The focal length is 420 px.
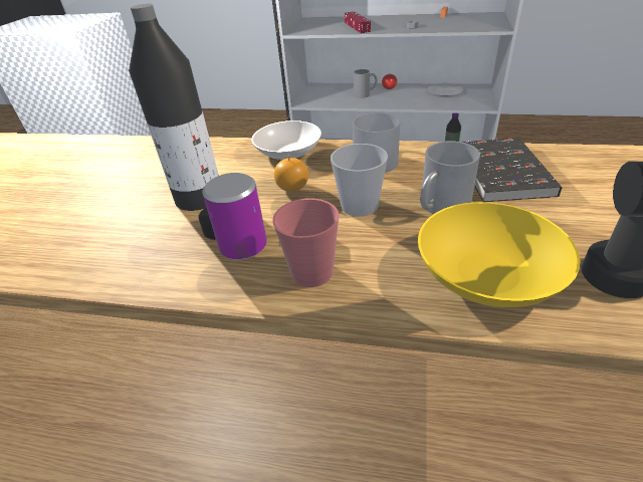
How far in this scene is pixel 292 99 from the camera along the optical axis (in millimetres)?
1907

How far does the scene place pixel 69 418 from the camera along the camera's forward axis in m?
1.459

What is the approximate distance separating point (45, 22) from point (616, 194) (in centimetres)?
231.6

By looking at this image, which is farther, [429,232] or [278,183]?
[278,183]

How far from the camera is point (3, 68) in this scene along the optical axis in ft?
6.181

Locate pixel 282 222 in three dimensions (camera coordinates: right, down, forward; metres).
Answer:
(-0.051, -0.025, 0.564)

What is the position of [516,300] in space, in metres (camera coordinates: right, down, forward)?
(0.215, 0.066, 0.466)

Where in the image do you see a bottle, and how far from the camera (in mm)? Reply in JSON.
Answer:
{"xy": [171, 109], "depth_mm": 629}

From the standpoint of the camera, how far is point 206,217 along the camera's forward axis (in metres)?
0.667

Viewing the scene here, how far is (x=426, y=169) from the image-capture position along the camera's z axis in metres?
0.657

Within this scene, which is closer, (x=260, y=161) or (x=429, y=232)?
(x=429, y=232)

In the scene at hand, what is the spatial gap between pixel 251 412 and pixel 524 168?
45.24 inches

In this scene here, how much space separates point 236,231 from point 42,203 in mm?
457

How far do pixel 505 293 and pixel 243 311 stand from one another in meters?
0.336

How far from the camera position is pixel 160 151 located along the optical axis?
2.227ft

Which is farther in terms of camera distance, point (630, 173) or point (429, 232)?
point (429, 232)

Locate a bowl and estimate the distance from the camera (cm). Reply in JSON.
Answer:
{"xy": [497, 254], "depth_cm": 59.5}

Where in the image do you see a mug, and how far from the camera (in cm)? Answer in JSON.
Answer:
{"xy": [448, 177], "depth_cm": 63.2}

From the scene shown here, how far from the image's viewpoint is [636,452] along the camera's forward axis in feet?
4.087

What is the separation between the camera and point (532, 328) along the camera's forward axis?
0.498 metres

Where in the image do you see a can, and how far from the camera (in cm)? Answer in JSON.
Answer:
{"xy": [235, 215], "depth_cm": 57.6}
